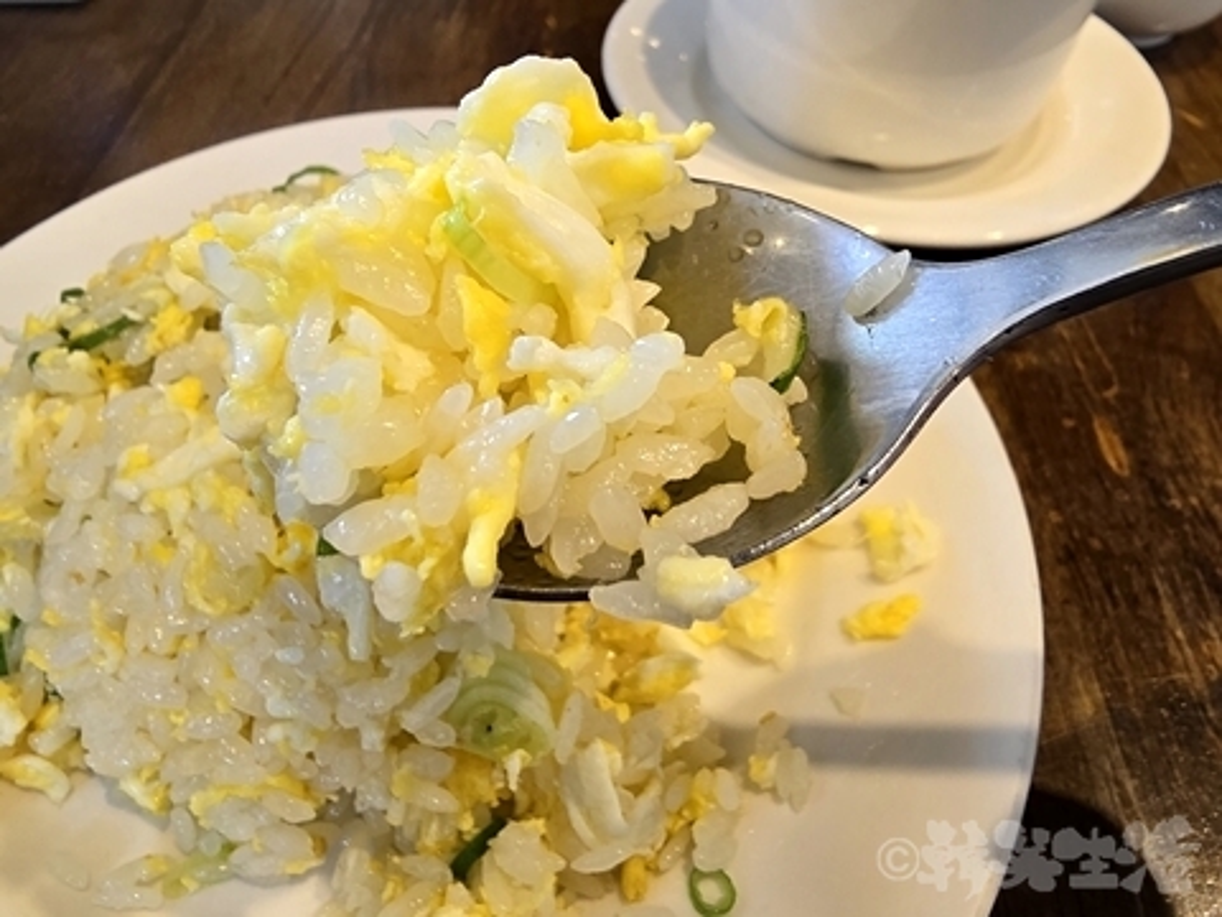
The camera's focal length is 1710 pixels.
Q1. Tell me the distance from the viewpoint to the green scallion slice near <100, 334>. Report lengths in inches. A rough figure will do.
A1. 9 inches

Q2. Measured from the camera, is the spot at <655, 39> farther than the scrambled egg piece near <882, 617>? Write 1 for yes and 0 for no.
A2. 1

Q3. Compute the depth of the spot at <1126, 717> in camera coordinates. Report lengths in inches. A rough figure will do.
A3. 9 inches

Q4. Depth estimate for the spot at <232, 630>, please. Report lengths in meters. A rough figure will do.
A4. 0.21 meters

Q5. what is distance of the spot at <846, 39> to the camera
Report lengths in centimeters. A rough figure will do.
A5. 26 centimeters

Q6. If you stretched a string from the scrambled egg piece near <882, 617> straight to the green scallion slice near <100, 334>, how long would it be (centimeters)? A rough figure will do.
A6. 11 centimeters

